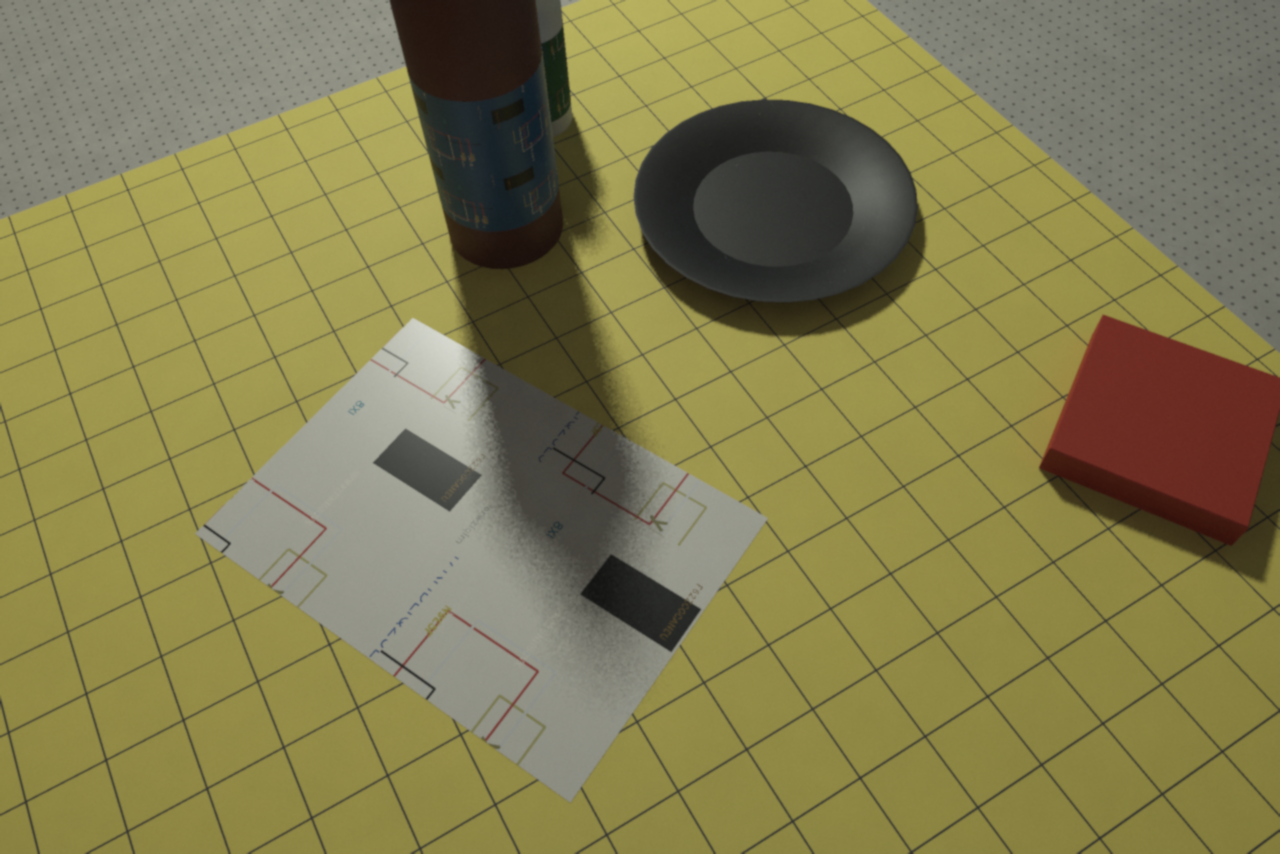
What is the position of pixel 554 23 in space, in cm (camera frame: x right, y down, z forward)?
(-6.4, -30.0, 79.1)

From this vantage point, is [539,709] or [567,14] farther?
[567,14]

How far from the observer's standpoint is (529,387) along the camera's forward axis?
2.399 feet

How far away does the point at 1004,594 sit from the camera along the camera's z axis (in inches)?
25.10

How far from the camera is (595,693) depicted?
0.61 m

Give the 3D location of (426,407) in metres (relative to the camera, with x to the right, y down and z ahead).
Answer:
(-0.146, -0.013, 0.724)

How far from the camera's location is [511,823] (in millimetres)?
573

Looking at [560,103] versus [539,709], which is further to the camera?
[560,103]

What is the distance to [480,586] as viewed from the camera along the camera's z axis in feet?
2.13

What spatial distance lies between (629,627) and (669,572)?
4.3 cm

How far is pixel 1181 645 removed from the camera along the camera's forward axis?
24.29 inches

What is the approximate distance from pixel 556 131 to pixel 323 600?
1.407 feet

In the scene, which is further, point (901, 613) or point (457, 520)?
point (457, 520)

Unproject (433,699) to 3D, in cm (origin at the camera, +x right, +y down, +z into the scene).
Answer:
(-11.9, 15.7, 61.2)

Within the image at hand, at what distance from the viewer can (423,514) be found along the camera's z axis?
0.68 metres

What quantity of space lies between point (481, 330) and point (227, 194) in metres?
0.26

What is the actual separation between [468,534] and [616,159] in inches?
13.70

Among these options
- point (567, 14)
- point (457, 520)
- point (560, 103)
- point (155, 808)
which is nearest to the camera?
point (155, 808)

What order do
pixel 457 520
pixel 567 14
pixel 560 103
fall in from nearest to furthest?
pixel 457 520 < pixel 560 103 < pixel 567 14

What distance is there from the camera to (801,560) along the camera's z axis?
65.4cm

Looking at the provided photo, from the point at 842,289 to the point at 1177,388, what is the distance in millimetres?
225

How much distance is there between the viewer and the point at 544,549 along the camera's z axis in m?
0.66

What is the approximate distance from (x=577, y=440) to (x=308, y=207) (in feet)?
1.02
